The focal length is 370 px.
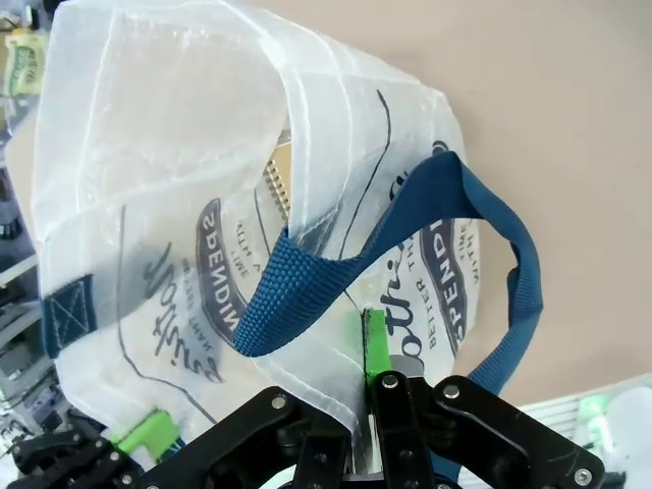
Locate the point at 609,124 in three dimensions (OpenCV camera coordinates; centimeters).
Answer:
(28.1, -12.7, 26.6)

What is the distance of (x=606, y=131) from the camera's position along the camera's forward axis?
270 mm

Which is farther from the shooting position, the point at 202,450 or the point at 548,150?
the point at 548,150

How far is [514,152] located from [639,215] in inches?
6.17

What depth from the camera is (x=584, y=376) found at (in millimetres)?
346

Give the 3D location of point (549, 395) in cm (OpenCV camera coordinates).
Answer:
(27.7, 16.9, 36.8)

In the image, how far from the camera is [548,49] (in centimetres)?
26.6

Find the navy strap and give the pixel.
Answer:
[336,276]

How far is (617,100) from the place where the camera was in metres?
0.255

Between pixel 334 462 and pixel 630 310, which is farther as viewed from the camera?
pixel 630 310

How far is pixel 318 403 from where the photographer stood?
3.80 inches

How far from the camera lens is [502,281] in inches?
13.77

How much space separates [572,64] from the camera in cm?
26.2

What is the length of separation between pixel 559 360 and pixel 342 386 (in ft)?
1.218

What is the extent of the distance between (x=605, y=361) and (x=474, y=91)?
13.29 inches

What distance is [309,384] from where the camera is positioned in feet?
0.336

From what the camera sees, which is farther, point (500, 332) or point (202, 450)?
point (500, 332)

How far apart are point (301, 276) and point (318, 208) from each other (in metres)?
0.021
